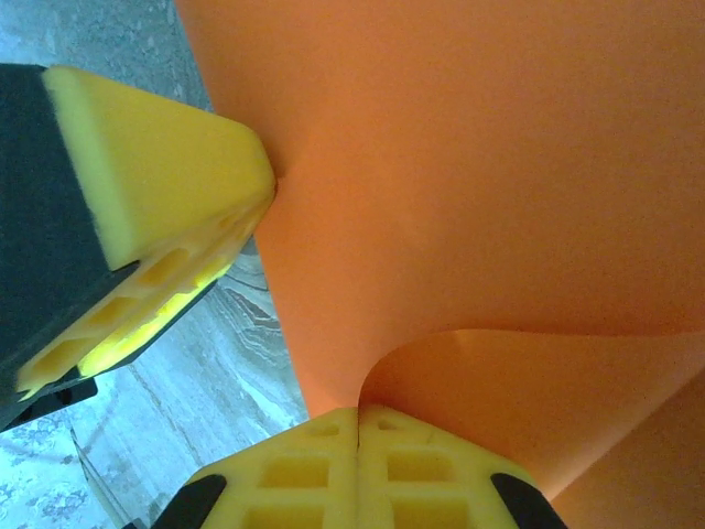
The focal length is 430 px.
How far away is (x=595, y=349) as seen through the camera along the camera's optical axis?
0.06 meters

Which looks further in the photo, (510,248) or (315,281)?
(315,281)

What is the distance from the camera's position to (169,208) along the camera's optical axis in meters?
0.07

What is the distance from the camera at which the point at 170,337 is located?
18.1 cm

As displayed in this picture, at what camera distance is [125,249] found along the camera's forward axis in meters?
0.07

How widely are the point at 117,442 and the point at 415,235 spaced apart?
36.4 cm

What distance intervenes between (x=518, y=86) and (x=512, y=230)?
0.02m

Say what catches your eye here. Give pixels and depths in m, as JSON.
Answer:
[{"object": "orange sheet", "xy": [497, 164], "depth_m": 0.062}]

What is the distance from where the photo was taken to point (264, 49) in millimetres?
90

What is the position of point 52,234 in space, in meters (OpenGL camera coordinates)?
(-0.046, 0.005, -0.065)

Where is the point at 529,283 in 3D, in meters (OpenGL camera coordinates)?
(0.026, -0.003, -0.064)

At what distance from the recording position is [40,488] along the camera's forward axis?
0.53 meters

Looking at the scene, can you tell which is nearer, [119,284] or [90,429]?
[119,284]

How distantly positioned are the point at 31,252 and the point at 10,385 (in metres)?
0.02

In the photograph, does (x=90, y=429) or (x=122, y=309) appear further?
(x=90, y=429)

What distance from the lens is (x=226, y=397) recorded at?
156mm

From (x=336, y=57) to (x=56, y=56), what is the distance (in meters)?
0.17

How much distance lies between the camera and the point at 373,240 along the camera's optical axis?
0.274 feet
